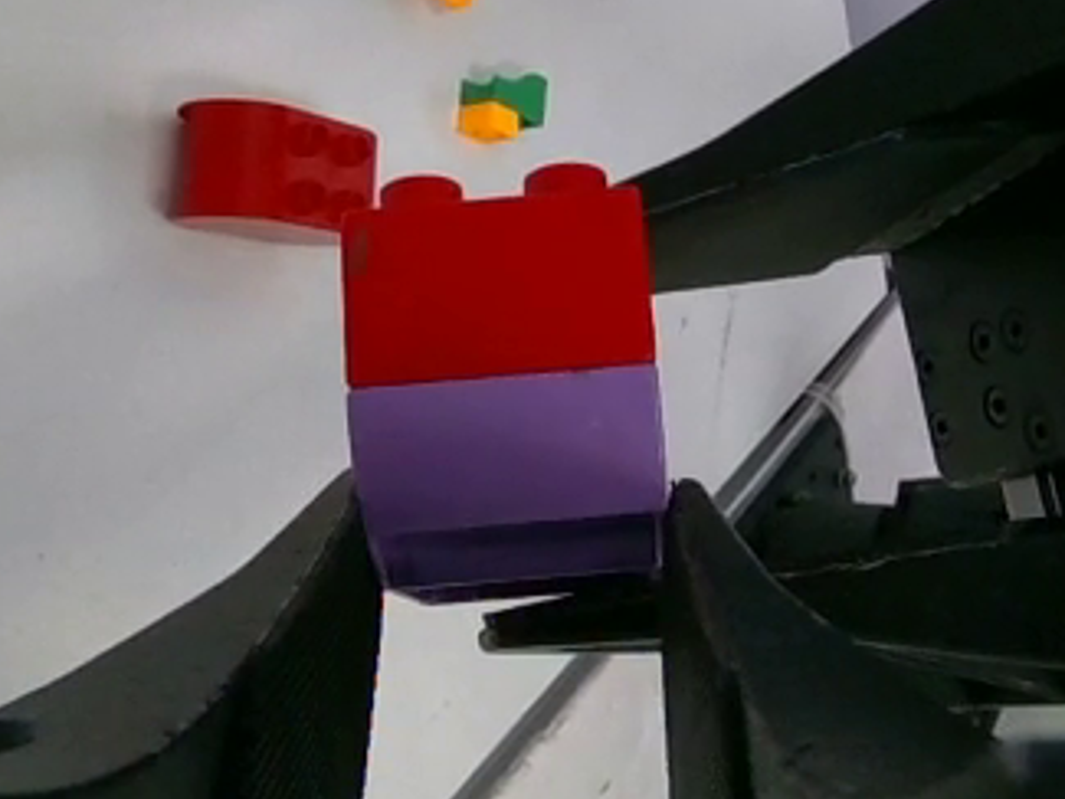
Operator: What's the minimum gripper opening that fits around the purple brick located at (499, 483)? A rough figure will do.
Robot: I'd put it at 3 centimeters.
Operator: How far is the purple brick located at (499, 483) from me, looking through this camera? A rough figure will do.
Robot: Approximately 13 centimeters.
